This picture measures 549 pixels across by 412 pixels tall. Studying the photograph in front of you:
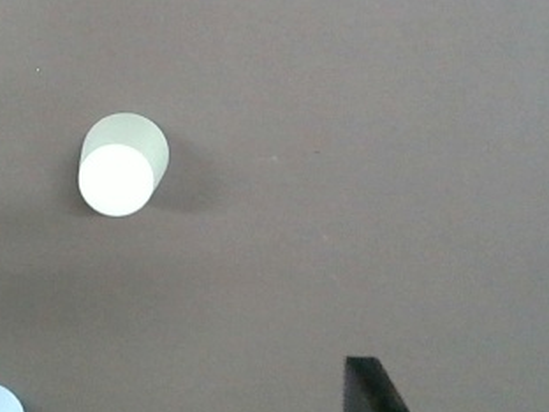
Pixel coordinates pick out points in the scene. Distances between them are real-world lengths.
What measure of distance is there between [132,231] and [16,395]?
0.198 metres

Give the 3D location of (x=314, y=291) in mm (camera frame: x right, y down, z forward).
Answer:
(34, 76, 638)

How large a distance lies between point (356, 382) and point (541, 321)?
1.887 ft

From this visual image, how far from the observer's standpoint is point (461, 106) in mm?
603

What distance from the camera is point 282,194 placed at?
1.989 ft

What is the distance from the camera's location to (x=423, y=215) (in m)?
0.629

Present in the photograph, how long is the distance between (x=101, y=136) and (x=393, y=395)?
0.428 meters

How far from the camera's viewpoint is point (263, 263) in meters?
0.623

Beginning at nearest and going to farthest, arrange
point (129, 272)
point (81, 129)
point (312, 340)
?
point (81, 129)
point (129, 272)
point (312, 340)

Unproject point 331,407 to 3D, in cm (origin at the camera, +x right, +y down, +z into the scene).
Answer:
(5.1, 18.8, 67.5)

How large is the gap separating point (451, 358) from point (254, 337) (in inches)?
7.26

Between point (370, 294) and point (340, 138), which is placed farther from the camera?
point (370, 294)

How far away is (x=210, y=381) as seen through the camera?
0.652 meters

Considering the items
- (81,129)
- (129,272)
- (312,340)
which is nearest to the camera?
(81,129)

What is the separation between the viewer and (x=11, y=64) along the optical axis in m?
0.542

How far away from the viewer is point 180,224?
0.603 m

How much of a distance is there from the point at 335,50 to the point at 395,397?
0.469m

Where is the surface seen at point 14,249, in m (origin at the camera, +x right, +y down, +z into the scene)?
(-0.232, 0.039, 0.590)

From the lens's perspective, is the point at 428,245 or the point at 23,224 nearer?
the point at 23,224

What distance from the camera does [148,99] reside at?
0.566m

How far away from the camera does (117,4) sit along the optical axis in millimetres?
539

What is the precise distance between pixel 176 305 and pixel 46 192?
0.512 feet
